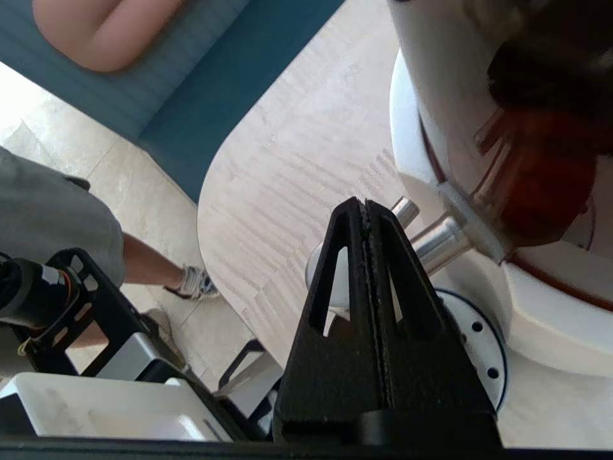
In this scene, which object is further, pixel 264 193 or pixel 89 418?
pixel 264 193

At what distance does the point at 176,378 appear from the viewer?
51.5 cm

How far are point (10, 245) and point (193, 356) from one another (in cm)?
81.9

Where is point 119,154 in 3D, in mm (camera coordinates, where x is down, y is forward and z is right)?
(-341, 1876, -844)

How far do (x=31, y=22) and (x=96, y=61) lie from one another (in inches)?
5.12

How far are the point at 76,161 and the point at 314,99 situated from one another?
1865 mm

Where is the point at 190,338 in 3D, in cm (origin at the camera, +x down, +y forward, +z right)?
(35.8, 136.0, -38.1)

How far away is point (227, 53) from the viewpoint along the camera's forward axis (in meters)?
1.118

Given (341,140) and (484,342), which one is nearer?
(484,342)

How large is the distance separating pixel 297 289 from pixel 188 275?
965 millimetres

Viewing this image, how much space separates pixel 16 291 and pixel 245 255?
0.997 feet

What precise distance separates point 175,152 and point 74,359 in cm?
60.7

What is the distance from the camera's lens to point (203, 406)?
0.493m

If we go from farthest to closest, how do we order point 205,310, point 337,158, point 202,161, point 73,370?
point 205,310 → point 202,161 → point 73,370 → point 337,158

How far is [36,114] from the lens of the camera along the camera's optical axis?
7.543 ft

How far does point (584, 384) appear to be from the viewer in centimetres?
29.7

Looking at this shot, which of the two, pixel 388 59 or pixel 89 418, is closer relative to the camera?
pixel 89 418

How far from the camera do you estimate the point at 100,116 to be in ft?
3.412

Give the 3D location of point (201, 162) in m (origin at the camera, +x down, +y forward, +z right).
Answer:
(-0.166, 1.018, -0.258)

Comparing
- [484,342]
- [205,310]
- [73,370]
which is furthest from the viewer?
[205,310]

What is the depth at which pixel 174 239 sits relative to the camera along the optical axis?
5.098 feet

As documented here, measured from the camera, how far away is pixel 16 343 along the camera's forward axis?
2.040 ft

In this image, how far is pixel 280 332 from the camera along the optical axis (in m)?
0.418
